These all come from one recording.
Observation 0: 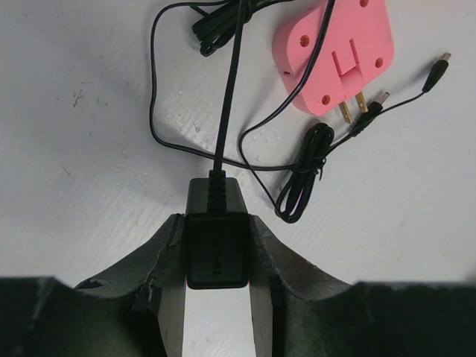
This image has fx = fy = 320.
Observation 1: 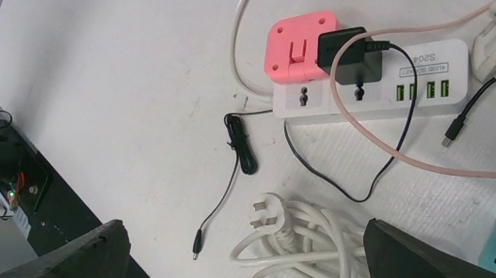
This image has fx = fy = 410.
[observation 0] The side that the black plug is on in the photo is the right.
